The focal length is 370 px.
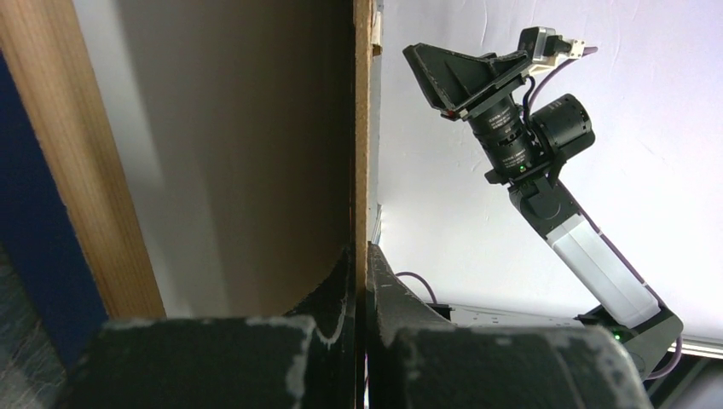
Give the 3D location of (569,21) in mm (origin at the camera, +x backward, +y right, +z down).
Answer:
(-571, 315, -288)

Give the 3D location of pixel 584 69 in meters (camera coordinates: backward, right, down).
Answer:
(-0.603, 0.357, -0.226)

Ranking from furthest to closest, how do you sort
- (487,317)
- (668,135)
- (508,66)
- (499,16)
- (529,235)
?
(487,317)
(529,235)
(668,135)
(499,16)
(508,66)

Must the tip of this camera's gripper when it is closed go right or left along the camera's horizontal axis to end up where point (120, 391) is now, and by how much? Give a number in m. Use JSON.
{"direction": "left", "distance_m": 0.018}

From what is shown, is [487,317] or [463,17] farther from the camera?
[487,317]

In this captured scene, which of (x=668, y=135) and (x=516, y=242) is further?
(x=516, y=242)

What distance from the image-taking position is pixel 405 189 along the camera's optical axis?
78.3cm

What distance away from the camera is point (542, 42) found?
428mm

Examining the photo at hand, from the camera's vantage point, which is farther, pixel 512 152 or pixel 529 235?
pixel 529 235

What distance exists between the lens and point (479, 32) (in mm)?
599

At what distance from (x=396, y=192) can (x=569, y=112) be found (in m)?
0.403

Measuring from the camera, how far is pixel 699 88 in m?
0.589

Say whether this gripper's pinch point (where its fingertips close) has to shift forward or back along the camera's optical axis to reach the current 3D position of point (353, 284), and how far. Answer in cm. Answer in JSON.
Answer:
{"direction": "back", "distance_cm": 4.9}

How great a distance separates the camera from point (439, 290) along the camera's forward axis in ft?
3.021

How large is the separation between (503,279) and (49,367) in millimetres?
883

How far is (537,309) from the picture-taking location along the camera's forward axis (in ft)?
2.934

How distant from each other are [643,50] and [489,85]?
363mm

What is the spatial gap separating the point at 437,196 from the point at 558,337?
75.8cm

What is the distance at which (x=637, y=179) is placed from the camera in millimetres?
684

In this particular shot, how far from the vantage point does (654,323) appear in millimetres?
471

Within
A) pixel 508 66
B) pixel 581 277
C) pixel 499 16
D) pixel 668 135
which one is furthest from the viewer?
pixel 668 135

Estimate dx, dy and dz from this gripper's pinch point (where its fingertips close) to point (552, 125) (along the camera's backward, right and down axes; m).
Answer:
(-0.291, 0.224, -0.115)

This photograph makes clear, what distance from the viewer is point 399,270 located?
91.3 cm

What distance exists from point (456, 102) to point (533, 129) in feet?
0.373

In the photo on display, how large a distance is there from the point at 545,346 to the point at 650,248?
920 millimetres

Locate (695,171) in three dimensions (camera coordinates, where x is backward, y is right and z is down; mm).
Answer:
(-659, 591, -62)

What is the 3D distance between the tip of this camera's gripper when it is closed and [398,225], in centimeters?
69.4
